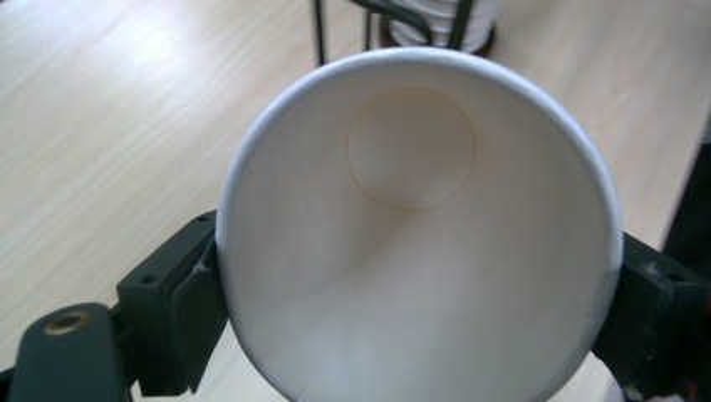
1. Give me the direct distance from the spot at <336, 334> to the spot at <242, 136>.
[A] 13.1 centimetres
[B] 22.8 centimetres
[B]
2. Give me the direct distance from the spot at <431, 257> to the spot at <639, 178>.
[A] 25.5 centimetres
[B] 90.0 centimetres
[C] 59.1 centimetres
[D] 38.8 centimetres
[A]
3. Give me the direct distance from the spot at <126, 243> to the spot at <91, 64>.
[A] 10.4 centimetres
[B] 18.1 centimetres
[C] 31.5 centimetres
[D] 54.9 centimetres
[B]
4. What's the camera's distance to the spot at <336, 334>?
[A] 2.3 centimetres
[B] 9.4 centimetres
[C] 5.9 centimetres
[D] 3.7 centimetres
[B]
